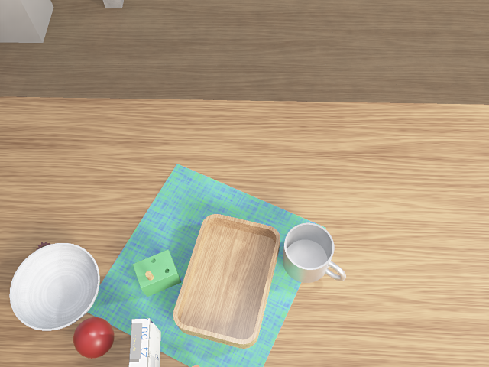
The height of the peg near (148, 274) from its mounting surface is 19 mm.
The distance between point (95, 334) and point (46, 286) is 167 mm.
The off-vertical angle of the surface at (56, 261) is 46 deg.
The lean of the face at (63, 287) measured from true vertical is 90 deg.
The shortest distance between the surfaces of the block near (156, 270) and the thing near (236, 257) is 12 mm.
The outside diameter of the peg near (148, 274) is 11 mm.
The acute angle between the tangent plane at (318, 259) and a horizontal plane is 0 deg.
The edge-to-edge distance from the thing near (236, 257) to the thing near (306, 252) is 9 mm.
